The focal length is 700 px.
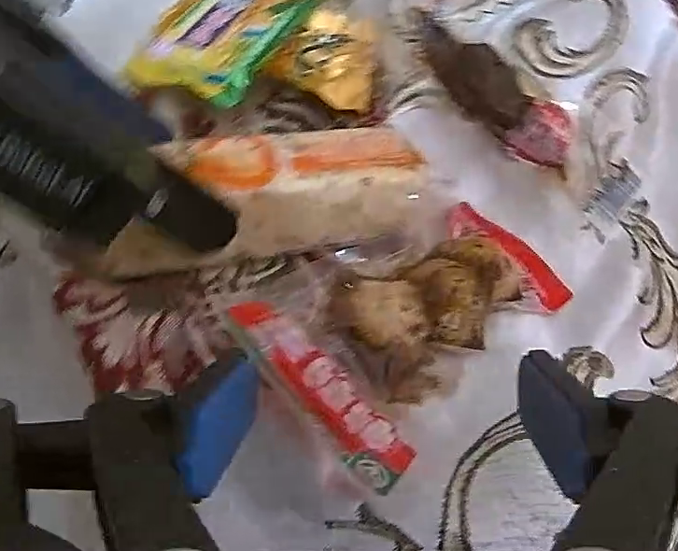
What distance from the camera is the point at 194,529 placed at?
65 millimetres

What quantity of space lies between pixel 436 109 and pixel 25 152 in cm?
20.2

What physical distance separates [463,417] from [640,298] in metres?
0.101

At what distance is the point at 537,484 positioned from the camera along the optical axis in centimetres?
18.5

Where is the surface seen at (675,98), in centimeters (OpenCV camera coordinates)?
(15.2, -7.8, 28.3)

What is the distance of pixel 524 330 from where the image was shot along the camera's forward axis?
243mm

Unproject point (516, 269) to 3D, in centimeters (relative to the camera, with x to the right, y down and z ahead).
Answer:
(6.6, -0.2, 25.4)

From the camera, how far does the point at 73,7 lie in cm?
26.1

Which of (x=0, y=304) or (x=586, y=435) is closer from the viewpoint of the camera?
(x=586, y=435)

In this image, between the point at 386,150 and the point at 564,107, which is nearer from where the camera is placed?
the point at 386,150

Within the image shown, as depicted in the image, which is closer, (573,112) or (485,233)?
(485,233)

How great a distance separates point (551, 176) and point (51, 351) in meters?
0.201

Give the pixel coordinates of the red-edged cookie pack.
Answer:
(406, 316)

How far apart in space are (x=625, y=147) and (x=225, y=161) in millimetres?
170

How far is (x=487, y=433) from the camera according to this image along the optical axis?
0.657 feet

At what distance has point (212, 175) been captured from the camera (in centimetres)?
21.7

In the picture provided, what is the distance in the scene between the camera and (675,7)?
29.7cm

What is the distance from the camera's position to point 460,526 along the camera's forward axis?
0.578ft
